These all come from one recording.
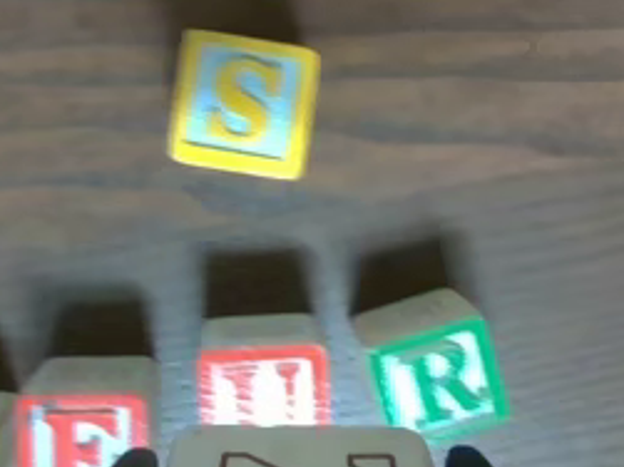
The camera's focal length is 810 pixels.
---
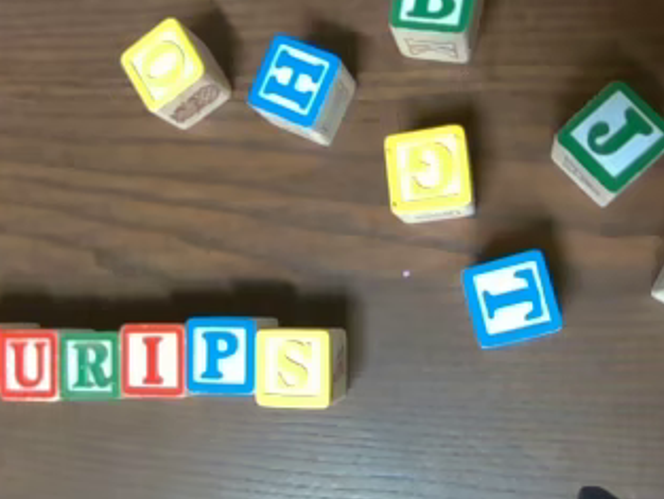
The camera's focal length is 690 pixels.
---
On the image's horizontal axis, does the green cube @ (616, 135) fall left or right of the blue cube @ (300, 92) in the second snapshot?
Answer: Right.
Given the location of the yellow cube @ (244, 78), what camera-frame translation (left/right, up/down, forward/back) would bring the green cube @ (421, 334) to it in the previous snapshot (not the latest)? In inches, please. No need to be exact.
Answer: Left by 2 inches; up by 2 inches; back by 0 inches.
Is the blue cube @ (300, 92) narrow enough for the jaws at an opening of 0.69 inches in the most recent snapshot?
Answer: No.
